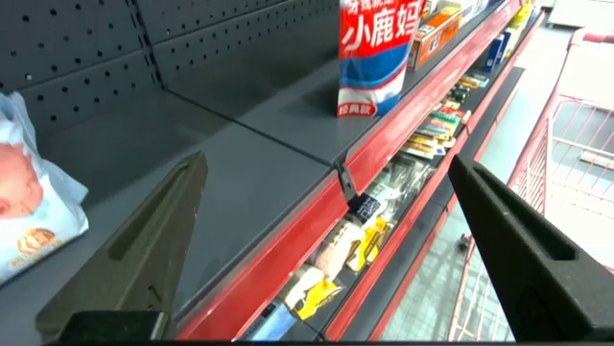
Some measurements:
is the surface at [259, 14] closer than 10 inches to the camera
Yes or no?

no

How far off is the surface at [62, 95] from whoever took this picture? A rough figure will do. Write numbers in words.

fifteen inches

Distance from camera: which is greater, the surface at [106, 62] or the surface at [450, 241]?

the surface at [450, 241]

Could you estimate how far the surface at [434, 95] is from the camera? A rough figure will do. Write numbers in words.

eighteen inches

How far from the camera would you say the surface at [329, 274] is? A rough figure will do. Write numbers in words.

twenty-six inches

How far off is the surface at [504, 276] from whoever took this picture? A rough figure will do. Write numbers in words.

four inches

